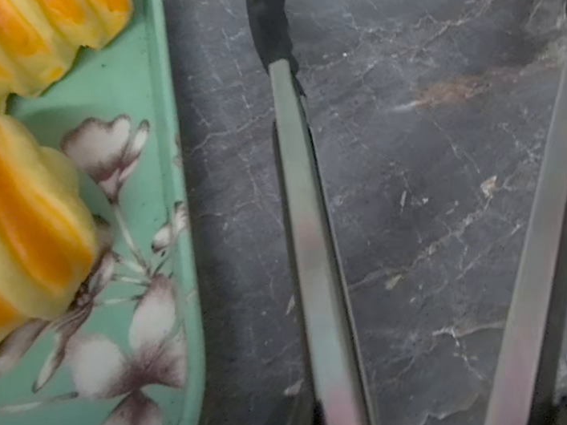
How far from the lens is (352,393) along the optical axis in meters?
0.09

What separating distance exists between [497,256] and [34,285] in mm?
136

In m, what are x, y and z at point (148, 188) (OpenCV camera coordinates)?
(-0.043, -0.010, 0.206)

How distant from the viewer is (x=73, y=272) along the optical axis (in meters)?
0.18

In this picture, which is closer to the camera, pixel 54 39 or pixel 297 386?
pixel 297 386

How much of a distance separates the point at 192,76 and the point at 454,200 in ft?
0.38

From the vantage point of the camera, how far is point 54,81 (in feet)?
0.76

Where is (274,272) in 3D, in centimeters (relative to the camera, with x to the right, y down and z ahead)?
(0.0, 1.7, 19.0)

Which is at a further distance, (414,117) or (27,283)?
(414,117)

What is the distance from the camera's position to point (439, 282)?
0.575ft

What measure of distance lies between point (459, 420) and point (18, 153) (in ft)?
0.48

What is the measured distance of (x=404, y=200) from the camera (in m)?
0.19

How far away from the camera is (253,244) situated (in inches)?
7.68

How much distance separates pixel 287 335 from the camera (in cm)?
18.2

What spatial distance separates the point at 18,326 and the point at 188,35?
0.379 feet

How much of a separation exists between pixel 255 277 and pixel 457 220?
0.07 metres

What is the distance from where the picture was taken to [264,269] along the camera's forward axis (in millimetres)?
191

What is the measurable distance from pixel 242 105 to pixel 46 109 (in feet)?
0.23

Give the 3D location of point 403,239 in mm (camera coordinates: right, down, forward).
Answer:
(42, 8, 183)

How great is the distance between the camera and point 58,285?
0.589ft

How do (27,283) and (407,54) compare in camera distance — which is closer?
(27,283)
